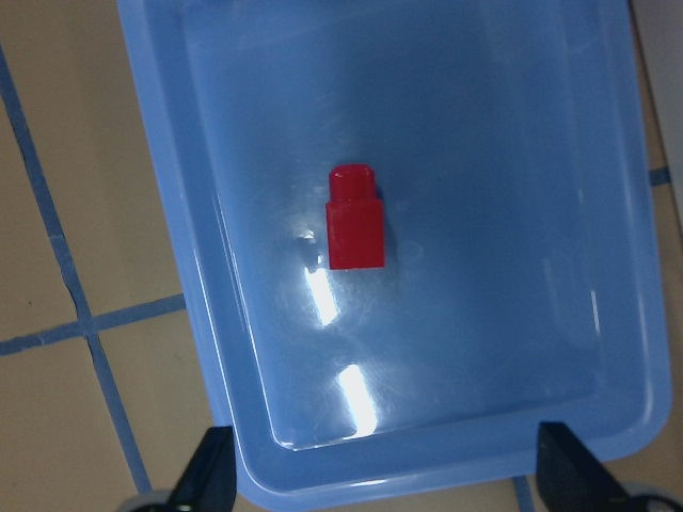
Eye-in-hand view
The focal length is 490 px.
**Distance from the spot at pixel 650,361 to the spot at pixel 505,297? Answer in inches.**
approximately 3.4 inches

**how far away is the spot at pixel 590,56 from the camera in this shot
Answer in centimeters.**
approximately 27.3 centimeters

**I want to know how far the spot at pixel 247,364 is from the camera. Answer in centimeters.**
approximately 30.3 centimeters

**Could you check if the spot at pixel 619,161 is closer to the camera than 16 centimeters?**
nope

